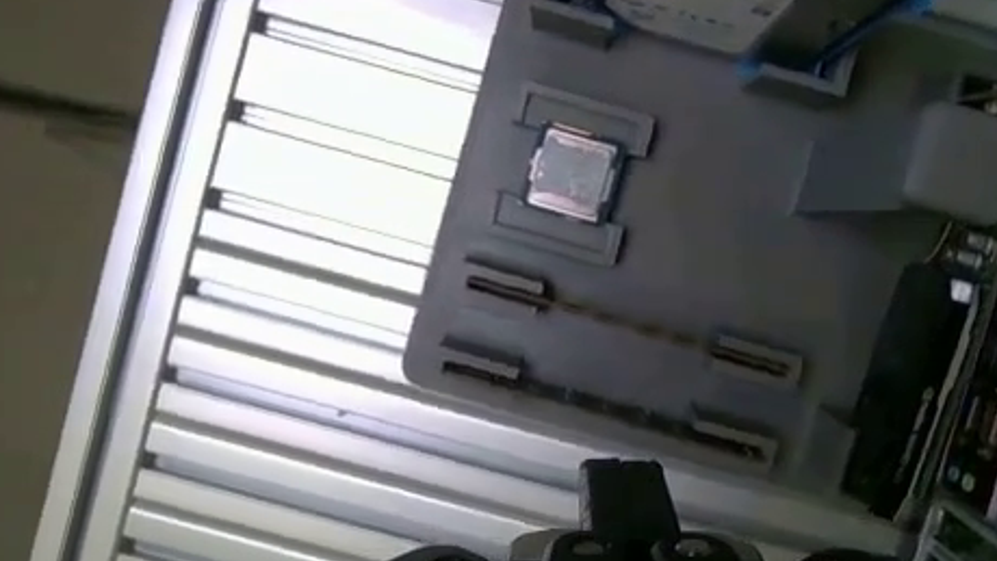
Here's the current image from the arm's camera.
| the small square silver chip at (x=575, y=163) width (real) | 1.4 inches. |
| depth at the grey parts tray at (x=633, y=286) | 14.3 inches. |
